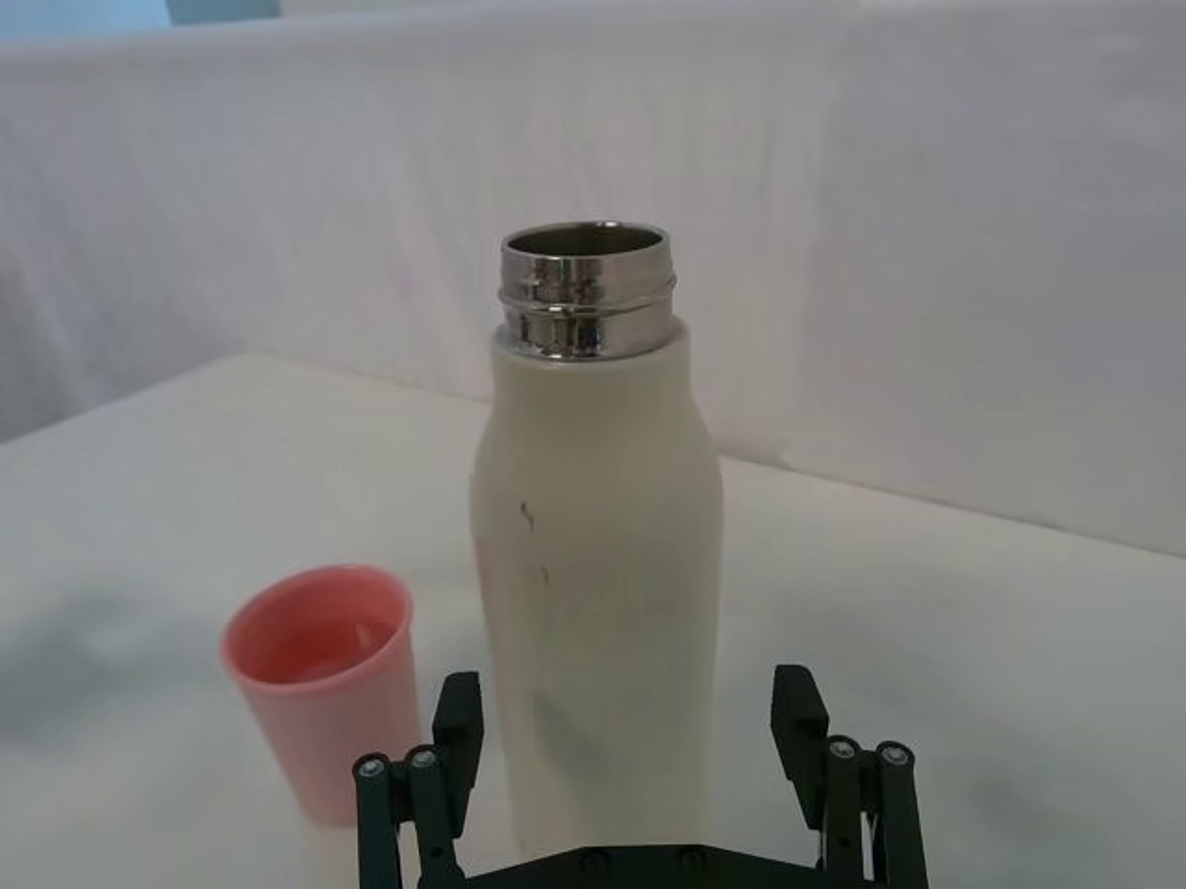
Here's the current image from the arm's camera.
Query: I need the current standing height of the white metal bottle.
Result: 22.5 centimetres
